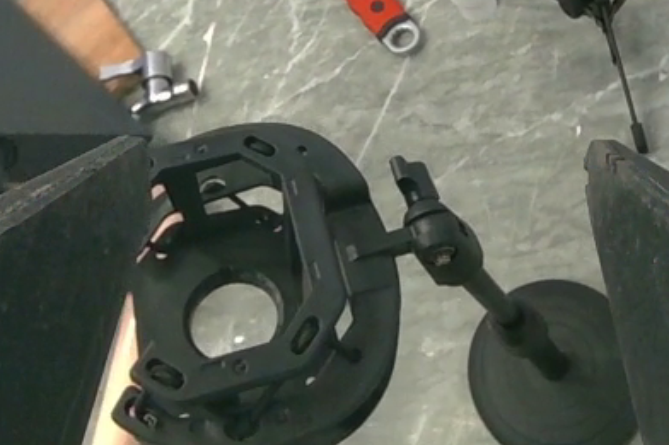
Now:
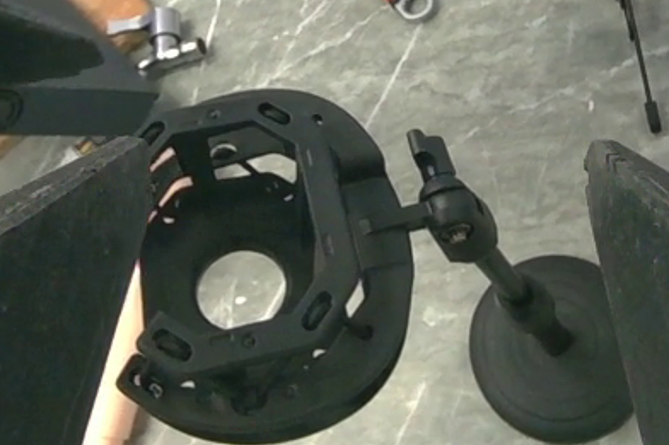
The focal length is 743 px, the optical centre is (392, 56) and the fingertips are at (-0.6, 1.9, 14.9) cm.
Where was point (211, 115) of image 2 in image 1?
[199, 149]
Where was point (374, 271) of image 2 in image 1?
[362, 295]
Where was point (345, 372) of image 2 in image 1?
[336, 395]
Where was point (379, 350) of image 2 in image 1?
[369, 372]
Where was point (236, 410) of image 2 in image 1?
[229, 436]
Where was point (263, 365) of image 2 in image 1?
[255, 390]
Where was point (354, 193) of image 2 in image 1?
[340, 220]
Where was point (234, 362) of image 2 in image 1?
[226, 388]
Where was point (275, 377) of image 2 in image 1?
[267, 402]
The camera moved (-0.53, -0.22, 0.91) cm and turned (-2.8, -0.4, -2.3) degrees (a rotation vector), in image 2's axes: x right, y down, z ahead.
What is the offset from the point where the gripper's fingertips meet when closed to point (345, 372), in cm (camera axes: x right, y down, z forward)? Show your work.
Same point in image 1: (336, 395)
Lens distortion: small
Without the rotation = (336, 395) rotated by (2.8, 0.4, 2.3) degrees = (330, 350)
Shift in y = 350 − 372 = -22 px
Pixels from centre = 350 − 56 = 294 px
Depth = (focal length × move down − pixels from centre × move ahead) / shift = (743 × (-0.22) − 294 × 0.91) / (-22) = (-163.46 − 267.54) / (-22) = -431 / (-22) = 19.6 cm
Right of the camera = (x − centre x) × depth / focal length = (345 − 392) × 19.6 / 743 = -1.2 cm
Down from the camera = (y − centre y) × depth / focal length = (372 − 56) × 19.6 / 743 = 8.3 cm
From the fingertips = (right, down, depth) − fingertips = (-1.2, 8.3, 19.6) − (-0.6, 1.9, 14.9) = (-0.6, 6.4, 4.7) cm
If I closed now, would that point be between the fingertips? no
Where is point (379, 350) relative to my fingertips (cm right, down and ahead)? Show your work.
Same point in image 1: (369, 372)
Lens distortion: small
Without the rotation = (369, 372) rotated by (2.8, 0.4, 2.3) degrees = (363, 329)
Shift in y = 329 − 350 = -21 px
Pixels from centre = 329 − 56 = 273 px
Depth = (focal length × move down − pixels from centre × move ahead) / shift = (743 × (-0.22) − 273 × 0.91) / (-21) = (-163.46 − 248.43) / (-21) = -411.89 / (-21) = 19.6 cm
Right of the camera = (x − centre x) × depth / focal length = (379 − 392) × 19.6 / 743 = -0.3 cm
Down from the camera = (y − centre y) × depth / focal length = (350 − 56) × 19.6 / 743 = 7.8 cm
From the fingertips = (right, down, depth) − fingertips = (-0.3, 7.8, 19.6) − (-0.6, 1.9, 14.9) = (0.3, 5.9, 4.7) cm
If I closed now, would that point be between the fingertips? no
